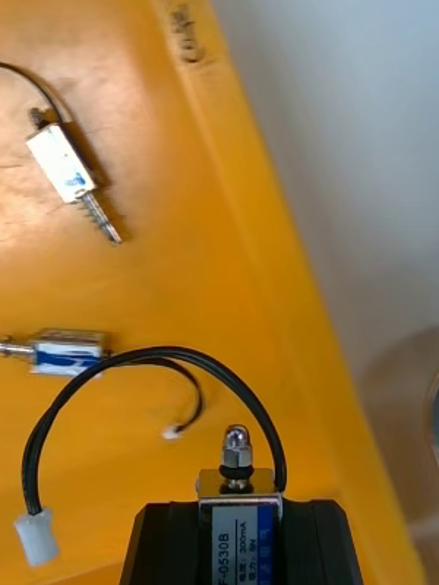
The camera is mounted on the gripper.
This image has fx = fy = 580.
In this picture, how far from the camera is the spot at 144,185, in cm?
23.9 cm
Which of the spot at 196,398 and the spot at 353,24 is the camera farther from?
the spot at 196,398
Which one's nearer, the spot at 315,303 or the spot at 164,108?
the spot at 315,303
